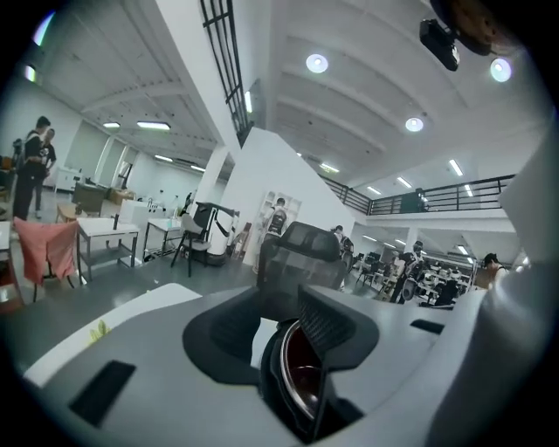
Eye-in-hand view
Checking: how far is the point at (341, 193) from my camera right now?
Around 534.6 cm.
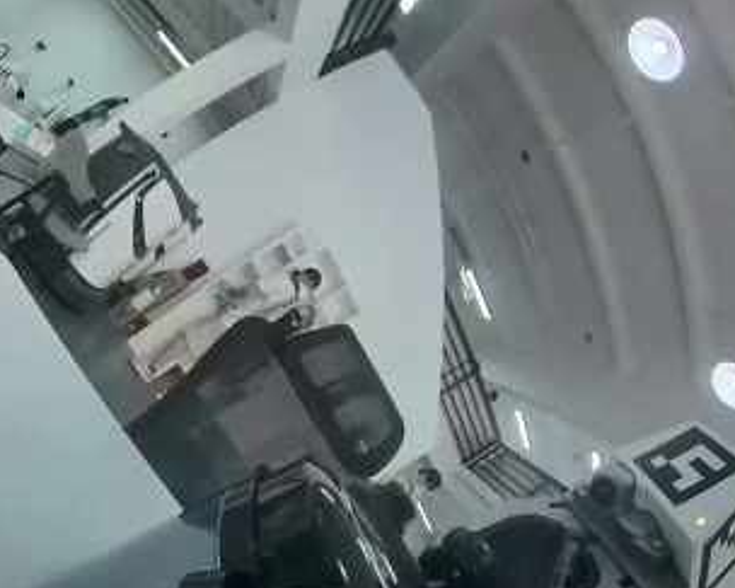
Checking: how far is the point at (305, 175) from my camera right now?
Around 361.2 cm.
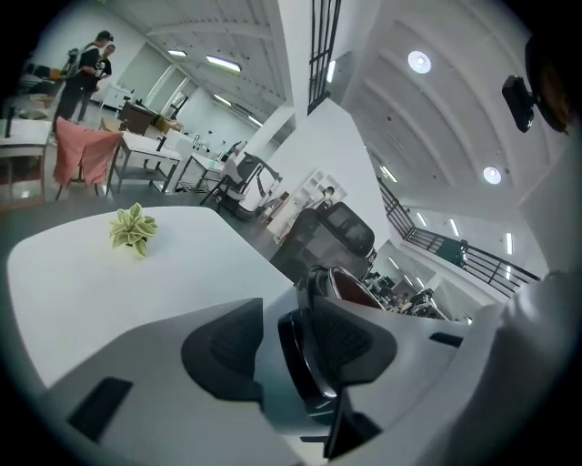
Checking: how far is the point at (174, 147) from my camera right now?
Around 295.6 cm.
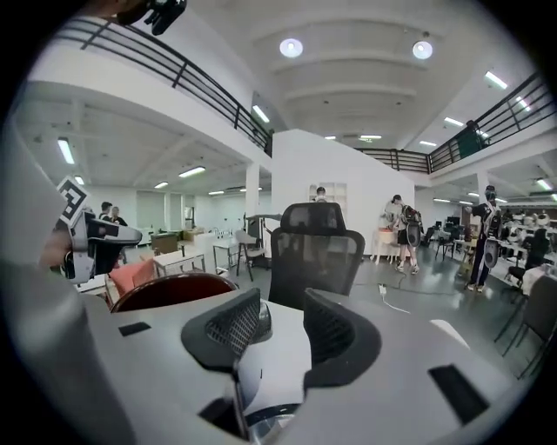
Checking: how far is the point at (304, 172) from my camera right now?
Around 345.6 cm.
